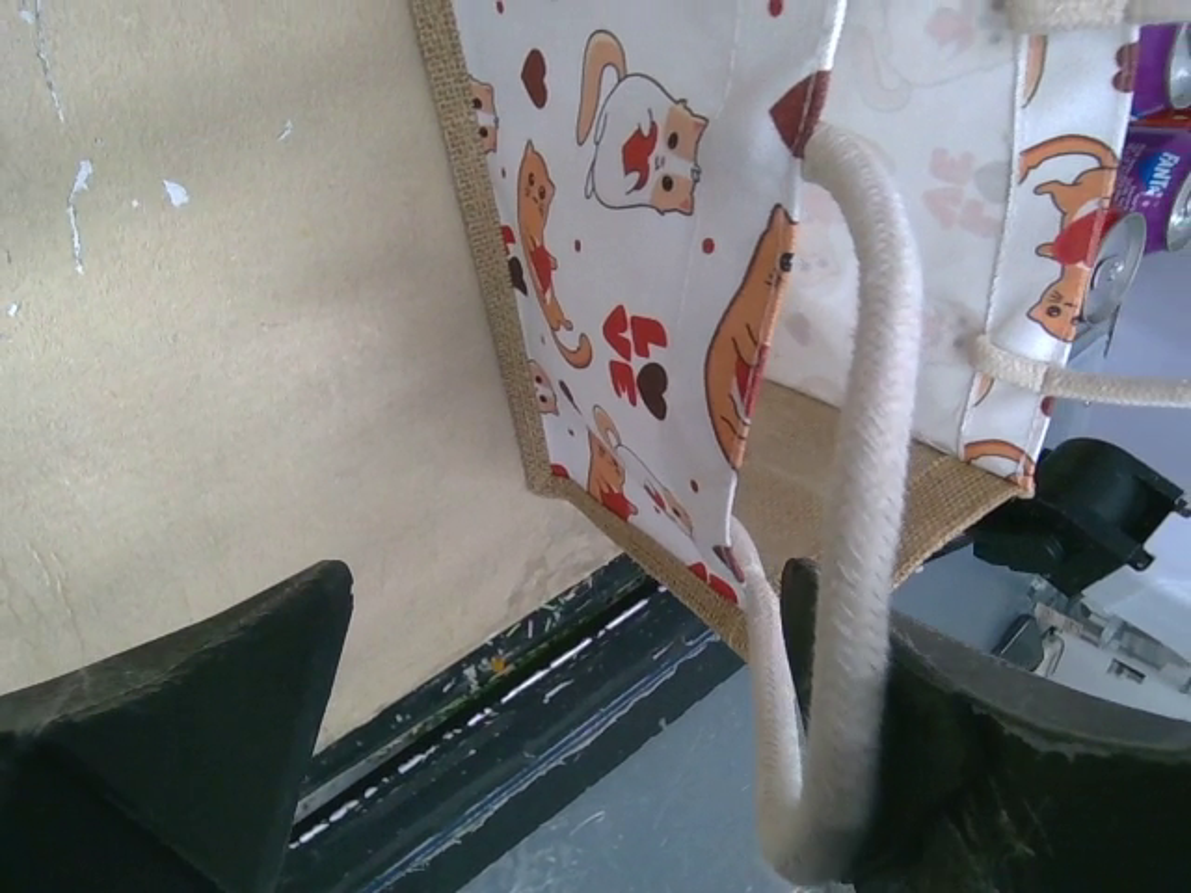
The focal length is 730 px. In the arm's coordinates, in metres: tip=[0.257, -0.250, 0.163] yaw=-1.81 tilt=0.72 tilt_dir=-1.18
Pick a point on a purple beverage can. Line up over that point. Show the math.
Purple beverage can: at (1156, 159)
Where the gripper would land: (334, 379)
Gap right in the picture ≈ 0.385 m
Gap up in the picture ≈ 0.070 m
Picture right, in the arm's axes = (cos(yaw), sin(yaw)) = (cos(-1.81), sin(-1.81)) = (-0.237, -0.972)
Picture up, in the arm's axes = (-sin(yaw), cos(yaw)) = (0.972, -0.237)
Move = gap right × picture right + gap up × picture up = 0.385 × (-0.237, -0.972) + 0.070 × (0.972, -0.237) = (-0.023, -0.391) m
New position = tip + move = (0.257, -0.250) + (-0.023, -0.391) = (0.234, -0.641) m
Length of the move = √((-0.023)² + (-0.391)²) = 0.392 m
Lined up to begin with (within 0.02 m)? 0.392 ≥ 0.02, so no
